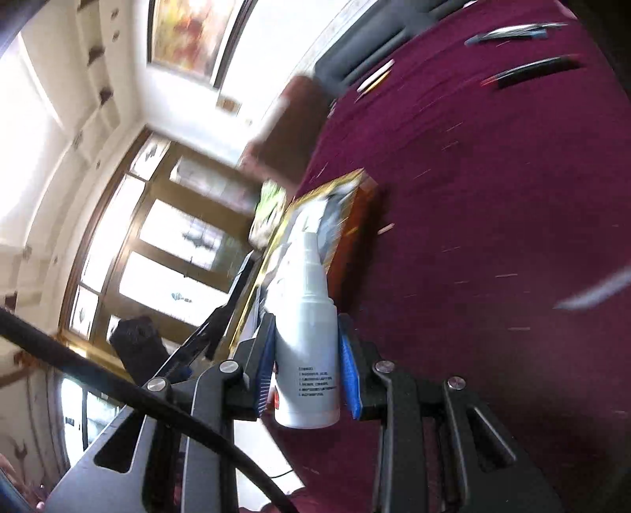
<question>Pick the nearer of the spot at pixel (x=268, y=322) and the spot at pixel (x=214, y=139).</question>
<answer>spot at pixel (x=268, y=322)</answer>
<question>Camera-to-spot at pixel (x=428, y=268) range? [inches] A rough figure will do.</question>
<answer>7</answer>
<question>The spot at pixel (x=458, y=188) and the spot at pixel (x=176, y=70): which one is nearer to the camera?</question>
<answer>spot at pixel (x=458, y=188)</answer>
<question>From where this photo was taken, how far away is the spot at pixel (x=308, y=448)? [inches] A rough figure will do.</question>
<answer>8</answer>
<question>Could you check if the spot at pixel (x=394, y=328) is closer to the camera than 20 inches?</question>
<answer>yep</answer>
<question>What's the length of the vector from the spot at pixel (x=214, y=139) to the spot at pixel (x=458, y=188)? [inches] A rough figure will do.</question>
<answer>128</answer>
